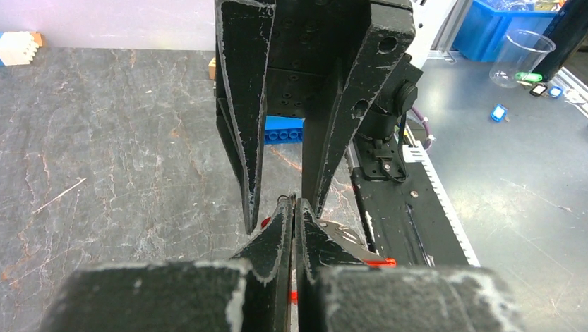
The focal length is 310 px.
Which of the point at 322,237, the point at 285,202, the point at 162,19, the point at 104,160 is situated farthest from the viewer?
the point at 162,19

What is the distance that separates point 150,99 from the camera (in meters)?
0.533

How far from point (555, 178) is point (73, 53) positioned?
0.898 metres

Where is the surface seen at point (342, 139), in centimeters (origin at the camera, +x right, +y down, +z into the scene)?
(2.5, -1.3, 15.7)

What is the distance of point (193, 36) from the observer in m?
0.669

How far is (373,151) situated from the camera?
0.464m

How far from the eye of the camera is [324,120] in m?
0.159

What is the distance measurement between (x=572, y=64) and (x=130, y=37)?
3232 millimetres

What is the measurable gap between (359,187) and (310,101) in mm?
279

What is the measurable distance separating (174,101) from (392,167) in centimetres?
38.0

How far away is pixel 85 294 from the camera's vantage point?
0.103 ft

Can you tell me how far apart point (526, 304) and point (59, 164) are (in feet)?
2.036

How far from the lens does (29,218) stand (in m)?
0.370

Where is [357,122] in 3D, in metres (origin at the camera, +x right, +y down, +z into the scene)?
(0.032, -0.022, 0.153)

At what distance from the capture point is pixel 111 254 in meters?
0.349

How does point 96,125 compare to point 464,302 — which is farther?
point 96,125

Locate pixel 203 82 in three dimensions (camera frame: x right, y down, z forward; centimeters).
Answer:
(-17.0, -15.8, 57.7)

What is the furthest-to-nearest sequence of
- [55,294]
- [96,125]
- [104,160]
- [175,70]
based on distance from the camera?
1. [175,70]
2. [96,125]
3. [104,160]
4. [55,294]

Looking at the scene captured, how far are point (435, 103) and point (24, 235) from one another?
26.04 inches

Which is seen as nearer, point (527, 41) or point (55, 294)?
point (55, 294)

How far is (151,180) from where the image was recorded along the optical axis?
420mm

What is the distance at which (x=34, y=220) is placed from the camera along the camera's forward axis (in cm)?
37.0

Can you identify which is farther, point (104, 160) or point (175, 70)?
point (175, 70)
